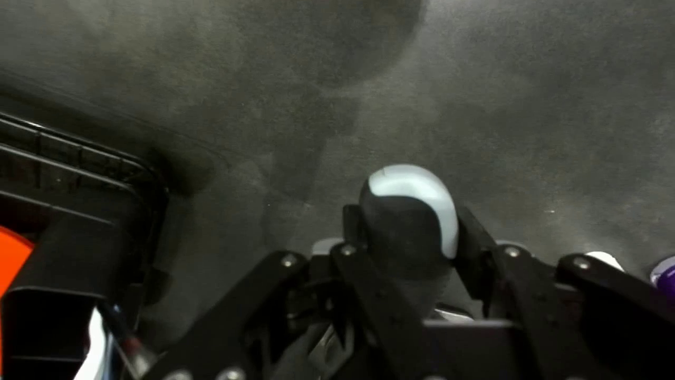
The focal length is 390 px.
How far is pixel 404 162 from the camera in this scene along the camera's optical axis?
336mm

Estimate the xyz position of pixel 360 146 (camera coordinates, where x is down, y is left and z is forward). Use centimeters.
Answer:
(-3.7, -1.9, 32.8)

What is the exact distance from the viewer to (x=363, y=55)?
0.29m

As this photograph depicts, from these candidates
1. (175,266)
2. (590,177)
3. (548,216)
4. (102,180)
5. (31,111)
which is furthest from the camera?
(175,266)

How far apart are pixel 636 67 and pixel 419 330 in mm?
323

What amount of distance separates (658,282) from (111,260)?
0.50m

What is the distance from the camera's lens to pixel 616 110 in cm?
31.3

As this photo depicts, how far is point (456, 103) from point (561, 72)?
8.0 cm

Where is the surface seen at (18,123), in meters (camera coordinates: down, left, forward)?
(-0.045, 0.217, 0.263)

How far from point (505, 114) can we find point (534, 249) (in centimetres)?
15.7

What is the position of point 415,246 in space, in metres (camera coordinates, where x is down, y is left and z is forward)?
(0.022, -0.031, 0.153)

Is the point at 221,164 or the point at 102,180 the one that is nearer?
the point at 102,180

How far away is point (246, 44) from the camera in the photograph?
0.28m

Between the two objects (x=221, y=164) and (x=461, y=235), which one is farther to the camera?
(x=221, y=164)

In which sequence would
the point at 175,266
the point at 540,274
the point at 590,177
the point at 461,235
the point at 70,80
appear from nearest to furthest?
1. the point at 540,274
2. the point at 461,235
3. the point at 70,80
4. the point at 590,177
5. the point at 175,266

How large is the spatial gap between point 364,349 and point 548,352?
0.04 metres

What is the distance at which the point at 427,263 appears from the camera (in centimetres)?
15.6

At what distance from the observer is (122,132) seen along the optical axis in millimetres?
320

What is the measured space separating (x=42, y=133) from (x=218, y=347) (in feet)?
0.88

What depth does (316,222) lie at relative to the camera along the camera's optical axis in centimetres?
37.1

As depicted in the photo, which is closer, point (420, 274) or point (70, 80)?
point (420, 274)

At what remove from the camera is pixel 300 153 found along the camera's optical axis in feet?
1.09

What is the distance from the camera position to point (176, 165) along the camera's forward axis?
338 mm
